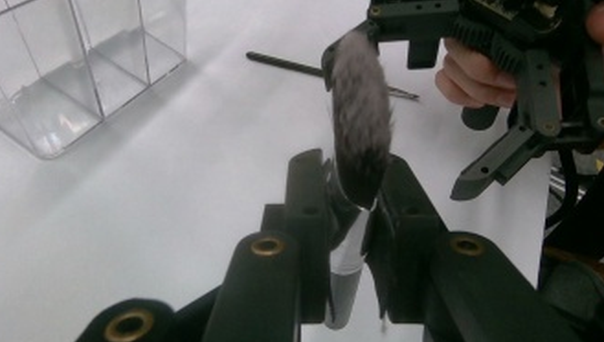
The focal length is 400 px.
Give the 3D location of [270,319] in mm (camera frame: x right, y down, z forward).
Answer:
(-4, 20, 55)

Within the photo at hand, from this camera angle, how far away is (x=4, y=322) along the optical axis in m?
0.190

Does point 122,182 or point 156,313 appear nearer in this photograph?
point 156,313

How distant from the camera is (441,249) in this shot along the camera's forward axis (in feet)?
0.226

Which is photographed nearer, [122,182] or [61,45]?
[61,45]

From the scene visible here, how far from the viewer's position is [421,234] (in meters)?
0.074

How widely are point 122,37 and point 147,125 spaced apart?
0.060 metres

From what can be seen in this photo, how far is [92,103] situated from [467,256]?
23.9 cm

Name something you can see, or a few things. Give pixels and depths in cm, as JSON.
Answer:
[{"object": "makeup brush", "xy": [358, 122], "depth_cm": 6.6}]

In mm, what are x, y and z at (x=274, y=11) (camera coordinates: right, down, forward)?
(-25, -146, 361)

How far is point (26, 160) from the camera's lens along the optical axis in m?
0.235

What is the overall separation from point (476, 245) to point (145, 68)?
0.253 meters

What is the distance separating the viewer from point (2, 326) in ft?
0.622

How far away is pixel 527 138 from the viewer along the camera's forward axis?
16.6 centimetres

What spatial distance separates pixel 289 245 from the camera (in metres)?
0.070

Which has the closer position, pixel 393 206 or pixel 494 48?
pixel 393 206

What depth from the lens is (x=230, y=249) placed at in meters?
0.234

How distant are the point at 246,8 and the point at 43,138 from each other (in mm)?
208
